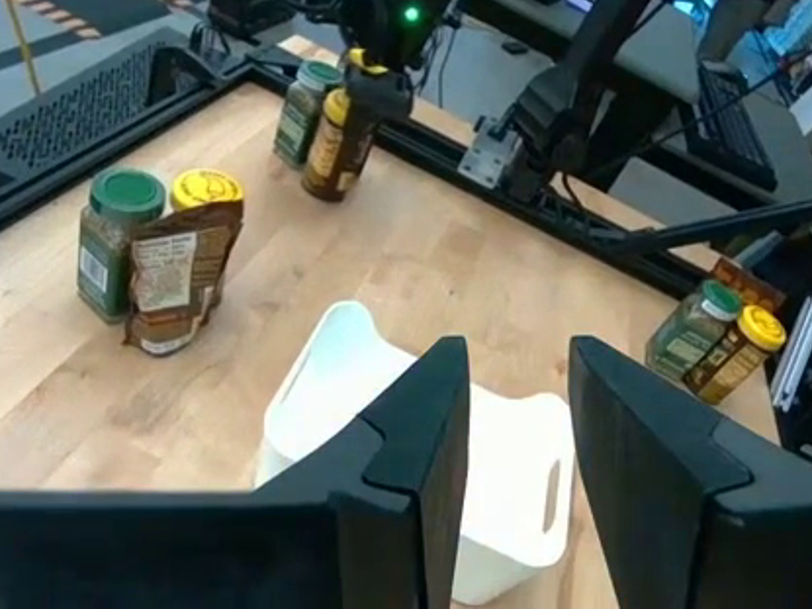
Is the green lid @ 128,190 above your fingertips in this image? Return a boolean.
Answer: True.
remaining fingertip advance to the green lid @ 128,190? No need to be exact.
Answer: The green lid @ 128,190 is 12 in ahead.
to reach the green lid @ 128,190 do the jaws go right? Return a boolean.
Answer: False
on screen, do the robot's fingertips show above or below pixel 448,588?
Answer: The robot's fingertips appear above pixel 448,588 in the image.
